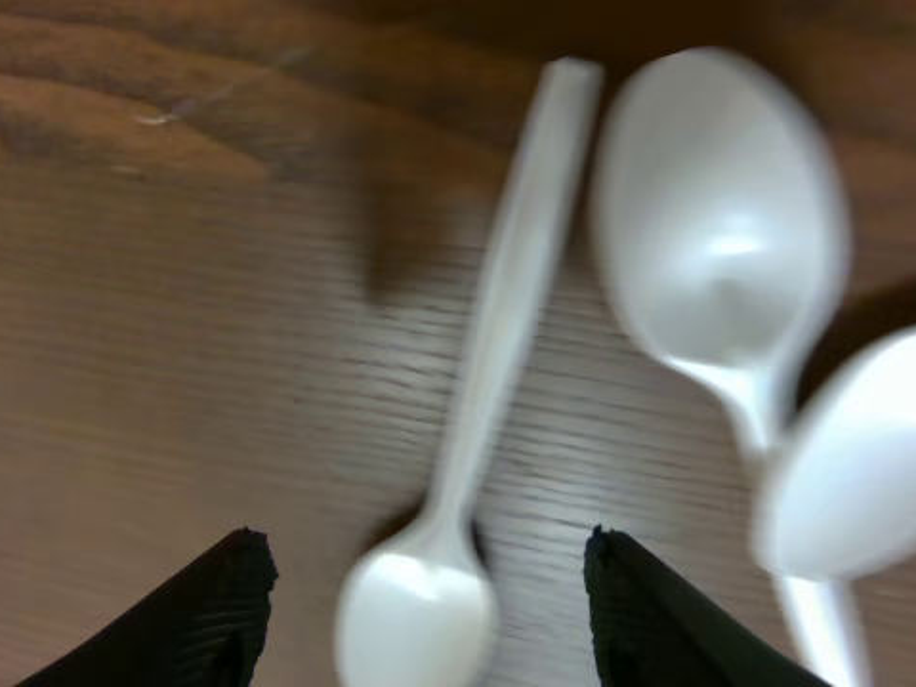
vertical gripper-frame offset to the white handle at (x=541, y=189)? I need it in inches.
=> 1.9 inches up.
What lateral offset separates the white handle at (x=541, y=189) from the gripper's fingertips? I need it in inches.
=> Roughly 0.9 inches to the right.
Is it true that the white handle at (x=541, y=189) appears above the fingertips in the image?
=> Yes.
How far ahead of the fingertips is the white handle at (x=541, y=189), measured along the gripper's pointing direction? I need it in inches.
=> Roughly 1.9 inches ahead of the tips.
